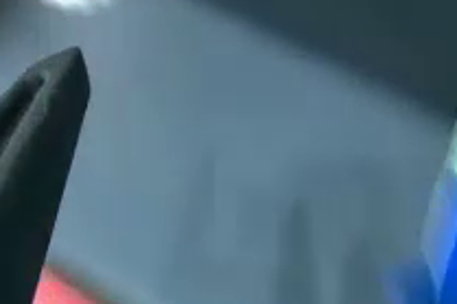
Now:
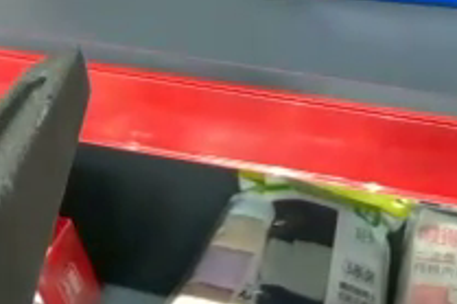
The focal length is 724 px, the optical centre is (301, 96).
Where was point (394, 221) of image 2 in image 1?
out of view
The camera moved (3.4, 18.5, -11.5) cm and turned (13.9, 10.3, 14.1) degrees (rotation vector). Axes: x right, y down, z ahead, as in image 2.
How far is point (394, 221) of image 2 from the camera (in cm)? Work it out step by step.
In image 1: out of view, so can't triangulate
Estimated depth ≈ 74.2 cm
